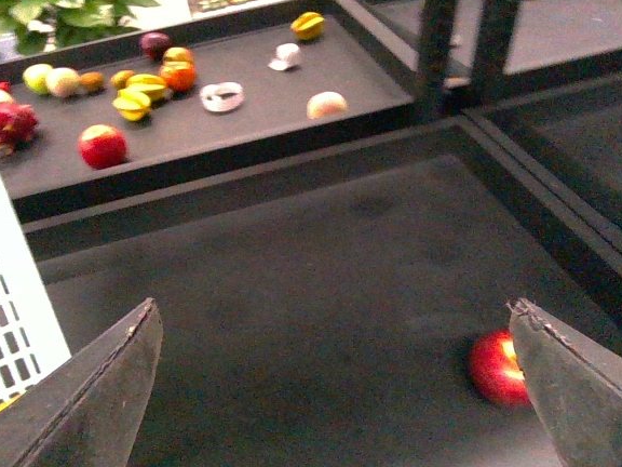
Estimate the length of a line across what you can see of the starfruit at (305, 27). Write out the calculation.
True size ≈ 8.9 cm
Endpoints: (295, 35), (322, 17)
Size in pixels = √((322 - 295)² + (35 - 17)²) = 32 px
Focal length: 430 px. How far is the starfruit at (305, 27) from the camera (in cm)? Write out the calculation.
Depth = focal length × true size / size in pixels = 430 × 8.9 / 32 = 119.6 cm
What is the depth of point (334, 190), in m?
0.768
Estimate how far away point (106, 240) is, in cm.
74.2
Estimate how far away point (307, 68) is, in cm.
111.3
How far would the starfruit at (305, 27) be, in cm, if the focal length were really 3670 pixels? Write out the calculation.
Depth = focal length × true size / size in pixels = 3670 × 8.9 / 32 = 1020.7 cm
